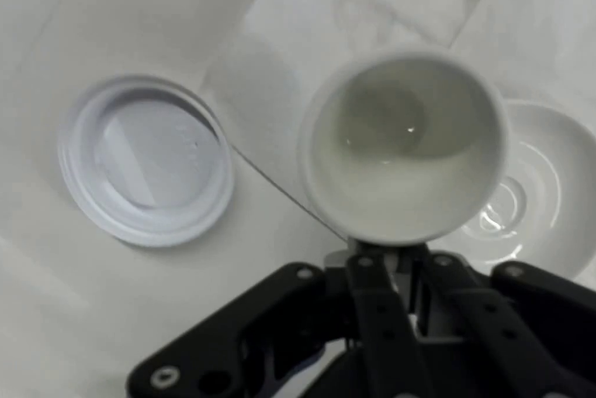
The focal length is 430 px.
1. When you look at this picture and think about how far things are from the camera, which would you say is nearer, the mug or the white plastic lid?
That's the mug.
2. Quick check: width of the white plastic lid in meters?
0.092 m wide.
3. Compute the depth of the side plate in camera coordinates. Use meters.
Estimated at 0.226 m.
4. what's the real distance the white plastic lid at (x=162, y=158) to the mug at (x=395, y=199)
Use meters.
Looks like 0.141 m.
